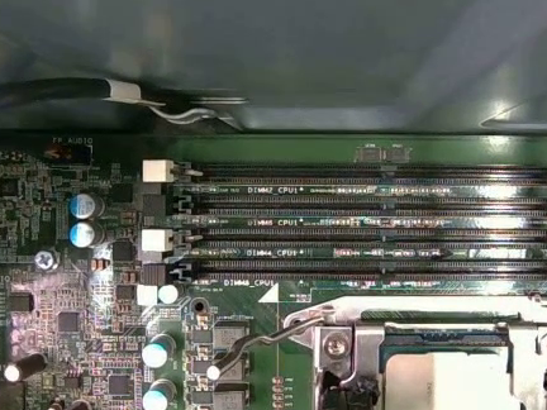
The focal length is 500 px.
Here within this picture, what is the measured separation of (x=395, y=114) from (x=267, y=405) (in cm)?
10.2

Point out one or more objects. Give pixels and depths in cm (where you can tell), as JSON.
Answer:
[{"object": "cpu", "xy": [455, 396], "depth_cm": 15.3}, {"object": "thin wire lever", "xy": [255, 339]}]

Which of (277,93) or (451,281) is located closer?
(277,93)

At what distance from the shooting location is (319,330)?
16.0 centimetres

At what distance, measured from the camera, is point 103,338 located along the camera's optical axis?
0.17 metres

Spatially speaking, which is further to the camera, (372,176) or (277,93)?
(372,176)

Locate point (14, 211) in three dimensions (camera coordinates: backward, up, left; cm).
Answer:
(-17.2, -0.2, 8.5)

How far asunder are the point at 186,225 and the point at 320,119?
53mm

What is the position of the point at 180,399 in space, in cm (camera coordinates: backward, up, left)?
(-16.8, -6.5, 3.1)

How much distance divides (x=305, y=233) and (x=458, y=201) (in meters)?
0.05

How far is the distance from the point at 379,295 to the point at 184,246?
6.4 centimetres

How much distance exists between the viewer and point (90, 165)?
0.558ft

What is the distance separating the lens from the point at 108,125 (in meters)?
0.16

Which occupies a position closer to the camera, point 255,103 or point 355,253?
point 255,103

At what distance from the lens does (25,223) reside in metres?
0.17

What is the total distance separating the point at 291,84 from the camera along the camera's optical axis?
11.9cm

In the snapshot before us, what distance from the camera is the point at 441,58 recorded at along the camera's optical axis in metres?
0.09

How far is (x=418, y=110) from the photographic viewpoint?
5.34 inches
